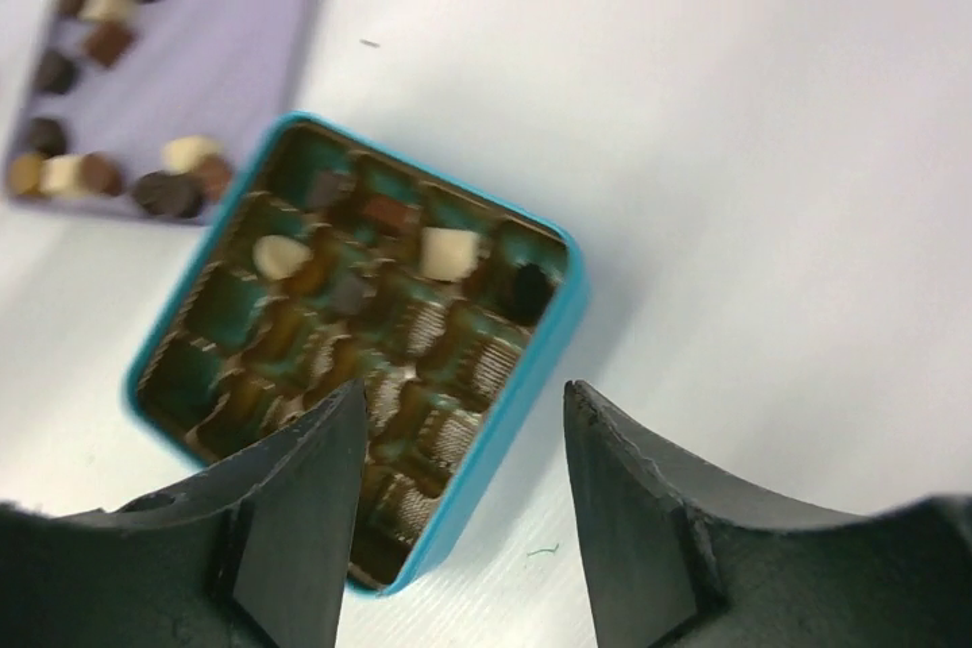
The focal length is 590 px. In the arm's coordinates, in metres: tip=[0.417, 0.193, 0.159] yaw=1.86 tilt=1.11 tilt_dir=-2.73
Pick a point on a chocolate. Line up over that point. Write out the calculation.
Chocolate: pixel (108, 41)
Where the gripper would land: (542, 418)
Offset right in the picture ≈ -0.298 m
Offset up in the picture ≈ 0.267 m
Picture right, in the arm's axes = (cos(yaw), sin(yaw)) = (cos(1.86), sin(1.86)) = (-0.285, 0.958)
Picture up, in the arm's axes = (-sin(yaw), cos(yaw)) = (-0.958, -0.285)
Move = offset right × picture right + offset up × picture up = -0.298 × (-0.285, 0.958) + 0.267 × (-0.958, -0.285) = (-0.171, -0.362) m
Goal = tip + move = (0.417, 0.193) + (-0.171, -0.362) = (0.246, -0.169) m
Distance to move = √((-0.171)² + (-0.362)²) = 0.400 m
Lined up before the move (within 0.02 m)? 0.400 ≥ 0.02, so no
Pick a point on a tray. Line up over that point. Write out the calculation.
Tray: pixel (200, 80)
Where the gripper would land: (542, 418)
Offset right in the picture ≈ -0.226 m
Offset up in the picture ≈ 0.230 m
Picture right, in the arm's axes = (cos(yaw), sin(yaw)) = (cos(1.86), sin(1.86)) = (-0.285, 0.958)
Picture up, in the arm's axes = (-sin(yaw), cos(yaw)) = (-0.958, -0.285)
Move = offset right × picture right + offset up × picture up = -0.226 × (-0.285, 0.958) + 0.230 × (-0.958, -0.285) = (-0.156, -0.282) m
Goal = tip + move = (0.417, 0.193) + (-0.156, -0.282) = (0.261, -0.089) m
Distance to move = √((-0.156)² + (-0.282)²) = 0.322 m
Lined up before the move (within 0.02 m)? 0.322 ≥ 0.02, so no
